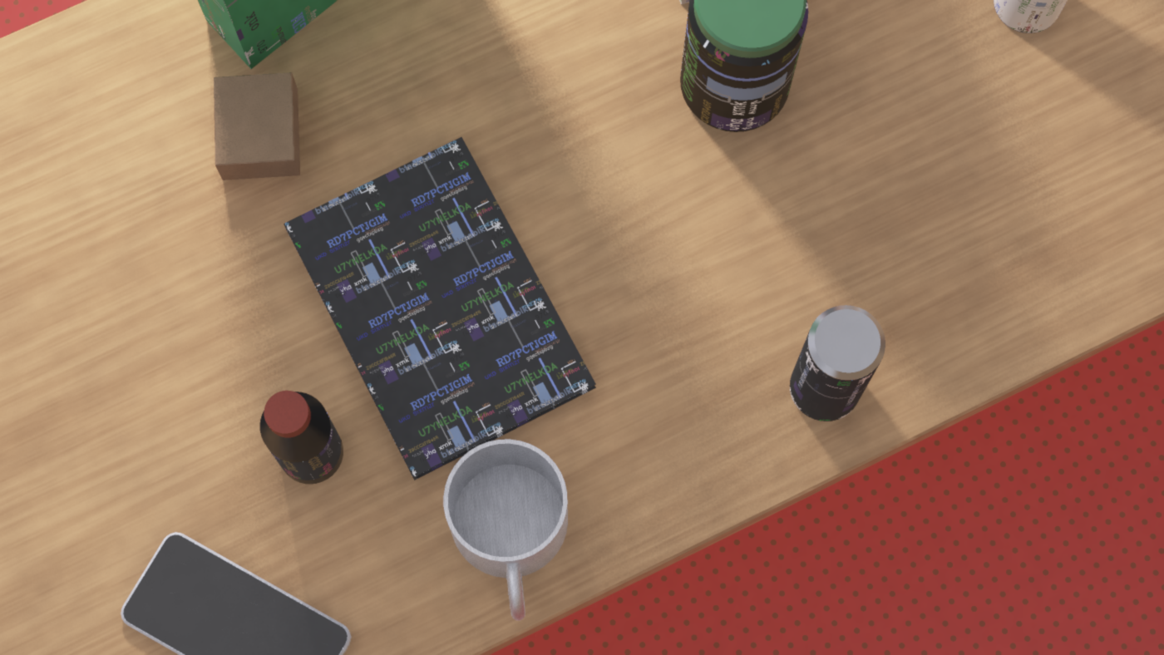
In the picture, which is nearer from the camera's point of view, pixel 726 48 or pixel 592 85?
pixel 726 48

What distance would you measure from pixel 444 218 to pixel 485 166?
0.056 m

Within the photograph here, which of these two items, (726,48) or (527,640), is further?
(527,640)

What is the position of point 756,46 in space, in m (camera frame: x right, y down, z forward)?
(0.122, -0.197, 1.404)

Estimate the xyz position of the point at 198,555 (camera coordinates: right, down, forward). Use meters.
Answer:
(-0.278, 0.165, 1.454)

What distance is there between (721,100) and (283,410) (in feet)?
1.318

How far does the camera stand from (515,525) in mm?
1464

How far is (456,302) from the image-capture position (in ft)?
4.927

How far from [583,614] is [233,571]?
672mm

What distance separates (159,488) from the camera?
1476mm

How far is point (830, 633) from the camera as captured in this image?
80.96 inches

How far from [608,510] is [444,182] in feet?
0.920

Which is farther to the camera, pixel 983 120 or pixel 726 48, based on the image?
pixel 983 120

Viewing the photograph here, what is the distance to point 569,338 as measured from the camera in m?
1.494

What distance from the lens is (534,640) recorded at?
205.4cm

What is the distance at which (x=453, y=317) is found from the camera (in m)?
1.499

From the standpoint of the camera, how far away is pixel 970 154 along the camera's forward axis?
5.074 ft
